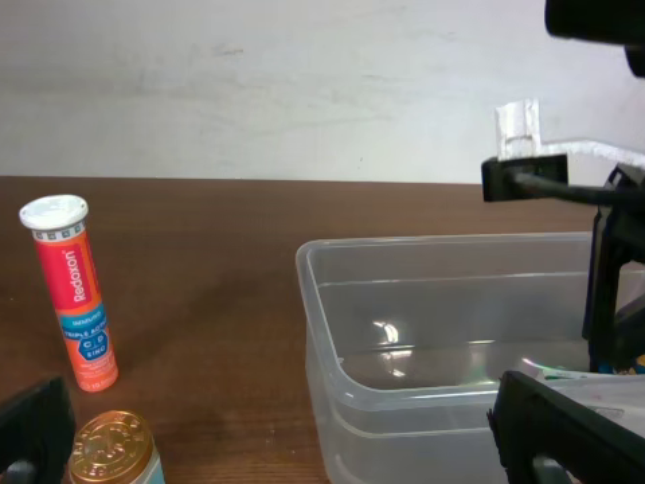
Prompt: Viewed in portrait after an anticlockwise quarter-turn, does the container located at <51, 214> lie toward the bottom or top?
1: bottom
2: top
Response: 1

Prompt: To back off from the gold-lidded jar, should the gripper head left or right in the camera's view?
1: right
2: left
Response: 1

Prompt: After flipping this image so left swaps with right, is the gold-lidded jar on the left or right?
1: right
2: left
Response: 1

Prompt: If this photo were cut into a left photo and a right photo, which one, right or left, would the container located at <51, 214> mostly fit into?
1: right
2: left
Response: 2

